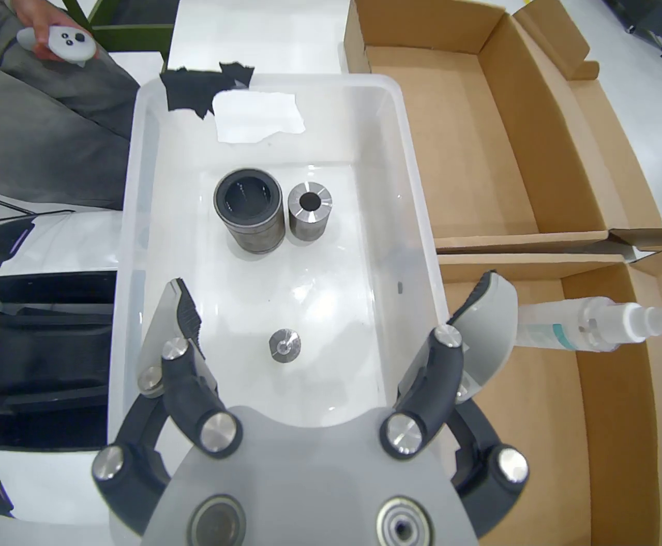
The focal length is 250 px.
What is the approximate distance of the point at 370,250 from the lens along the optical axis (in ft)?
0.84

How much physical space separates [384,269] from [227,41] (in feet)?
1.19

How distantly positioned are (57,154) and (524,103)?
714 mm

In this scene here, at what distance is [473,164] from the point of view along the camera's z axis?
292 mm

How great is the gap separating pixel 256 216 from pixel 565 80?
550 mm

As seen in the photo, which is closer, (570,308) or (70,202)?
(570,308)

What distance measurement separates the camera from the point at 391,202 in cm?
20.3

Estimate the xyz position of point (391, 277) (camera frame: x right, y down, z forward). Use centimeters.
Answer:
(6.0, 1.3, 21.5)

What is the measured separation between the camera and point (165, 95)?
18.0cm

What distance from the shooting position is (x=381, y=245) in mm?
232

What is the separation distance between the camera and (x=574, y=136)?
238mm

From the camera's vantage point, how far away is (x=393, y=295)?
0.21m

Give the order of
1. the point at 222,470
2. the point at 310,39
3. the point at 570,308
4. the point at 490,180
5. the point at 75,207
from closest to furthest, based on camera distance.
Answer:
the point at 222,470, the point at 570,308, the point at 490,180, the point at 310,39, the point at 75,207

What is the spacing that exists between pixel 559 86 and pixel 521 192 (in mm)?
166

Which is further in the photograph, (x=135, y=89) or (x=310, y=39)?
(x=135, y=89)

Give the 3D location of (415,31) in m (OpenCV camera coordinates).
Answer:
(0.125, -0.309, 0.308)

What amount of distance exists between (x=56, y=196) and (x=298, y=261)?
0.54 meters

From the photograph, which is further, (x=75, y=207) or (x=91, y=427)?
(x=75, y=207)

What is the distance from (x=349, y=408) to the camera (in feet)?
0.72

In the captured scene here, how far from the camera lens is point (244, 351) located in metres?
0.23

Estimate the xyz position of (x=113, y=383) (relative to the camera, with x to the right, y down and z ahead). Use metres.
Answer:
(-0.111, 0.065, 0.126)

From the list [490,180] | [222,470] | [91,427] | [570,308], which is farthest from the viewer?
[91,427]

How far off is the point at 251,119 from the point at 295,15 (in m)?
0.26
